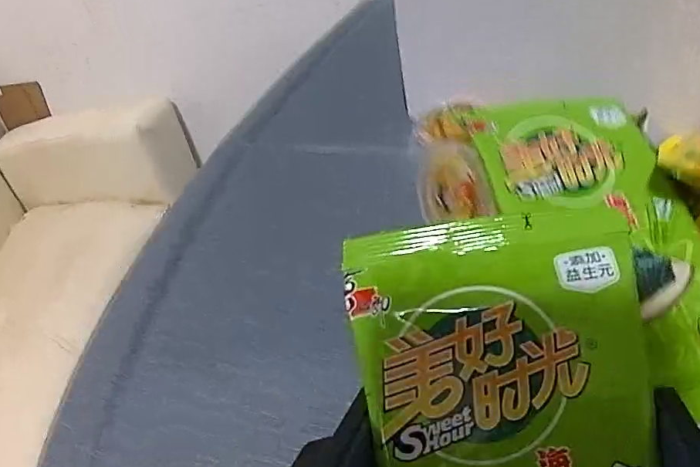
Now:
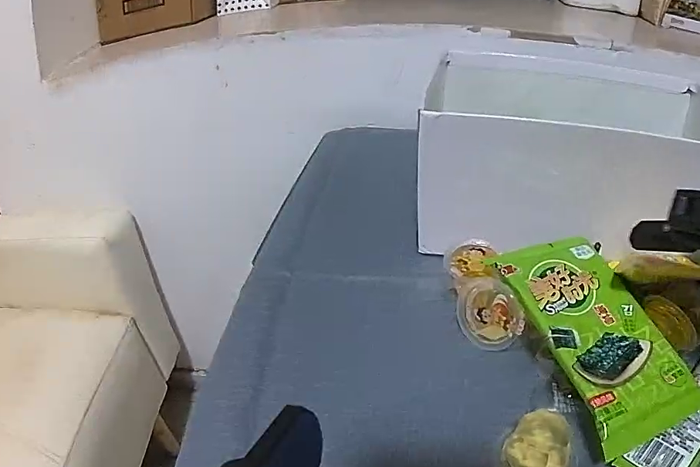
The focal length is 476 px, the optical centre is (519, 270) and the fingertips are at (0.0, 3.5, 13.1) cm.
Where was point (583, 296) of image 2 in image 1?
[591, 177]
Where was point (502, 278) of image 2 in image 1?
[468, 139]
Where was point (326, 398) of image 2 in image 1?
[242, 285]
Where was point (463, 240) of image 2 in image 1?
[453, 97]
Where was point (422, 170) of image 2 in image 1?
[400, 10]
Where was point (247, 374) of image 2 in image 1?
[166, 257]
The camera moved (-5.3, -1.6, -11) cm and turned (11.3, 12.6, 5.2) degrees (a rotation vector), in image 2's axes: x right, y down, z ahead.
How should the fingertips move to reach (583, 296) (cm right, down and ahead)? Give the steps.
Match in image 1: (591, 177)
Lens distortion: small
Corrected for the turn = (591, 177) rotated by (-11.3, -12.6, -5.2) degrees = (481, 271)
Parallax in x = 481 - 583 = -102 px
Pixels from centre = 481 - 519 = -38 px
Depth = (focal length * move right - pixels from centre * move ahead) / parallax = (476 * (-5.3) - (-38) * (-11)) / (-102) = (-2522.8 - 418) / (-102) = -2940.8 / (-102) = 28.8 cm
Right of the camera = (x - centre x) * depth / focal length = (583 - 519) * 28.8 / 476 = 3.9 cm
Down from the camera = (y - centre y) * depth / focal length = (296 - 270) * 28.8 / 476 = 1.6 cm
Offset = (right, down, depth) - fingertips = (3.9, 1.6, 28.8) - (0.0, 3.5, 13.1) = (3.9, -1.9, 15.7) cm
If I closed now, would that point be between the fingertips? no
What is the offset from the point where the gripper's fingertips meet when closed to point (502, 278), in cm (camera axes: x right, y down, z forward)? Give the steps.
Match in image 1: (468, 139)
Lens distortion: small
Corrected for the turn = (468, 139) rotated by (-11.3, -12.6, -5.2) degrees = (353, 242)
Parallax in x = 353 - 502 = -149 px
Pixels from centre = 353 - 519 = -166 px
Depth = (focal length * move right - pixels from centre * move ahead) / parallax = (476 * (-5.3) - (-166) * (-11)) / (-149) = (-2522.8 - 1826) / (-149) = -4348.8 / (-149) = 29.2 cm
Right of the camera = (x - centre x) * depth / focal length = (502 - 519) * 29.2 / 476 = -1.0 cm
Down from the camera = (y - centre y) * depth / focal length = (278 - 270) * 29.2 / 476 = 0.5 cm
Offset = (right, down, depth) - fingertips = (-1.0, 0.5, 29.2) - (0.0, 3.5, 13.1) = (-1.0, -3.0, 16.1) cm
If I closed now, would that point be between the fingertips? no
